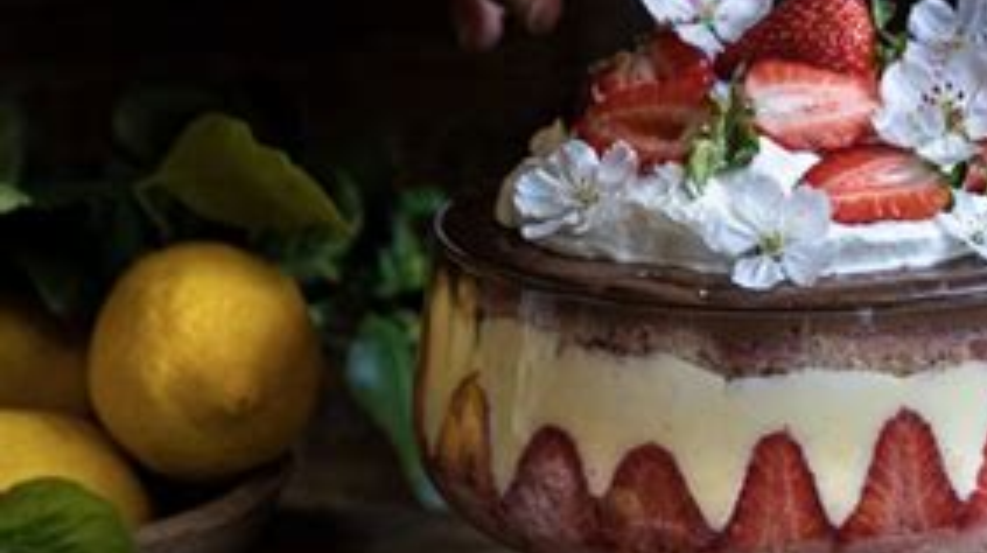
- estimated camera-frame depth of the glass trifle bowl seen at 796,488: 111.9 cm.
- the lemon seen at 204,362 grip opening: 6.3 cm.
